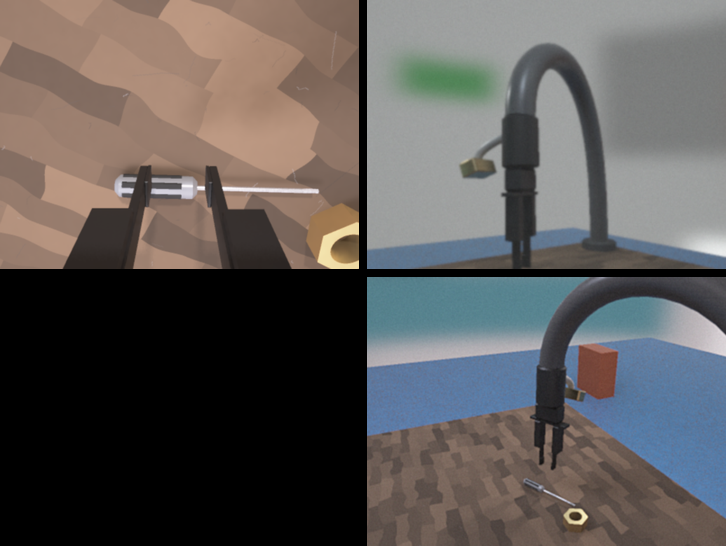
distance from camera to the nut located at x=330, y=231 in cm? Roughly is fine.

I'd estimate 19 cm.

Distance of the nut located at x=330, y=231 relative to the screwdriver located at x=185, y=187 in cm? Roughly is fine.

I get 10 cm.

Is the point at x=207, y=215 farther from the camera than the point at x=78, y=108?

yep

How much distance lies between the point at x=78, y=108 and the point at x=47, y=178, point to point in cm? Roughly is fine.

They're about 6 cm apart.

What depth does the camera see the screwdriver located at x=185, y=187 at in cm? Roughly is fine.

Close to 19 cm.

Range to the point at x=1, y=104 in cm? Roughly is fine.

Around 18 cm.

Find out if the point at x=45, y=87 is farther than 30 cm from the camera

nope

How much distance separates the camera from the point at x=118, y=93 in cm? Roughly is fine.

The point at x=118, y=93 sits about 18 cm away.

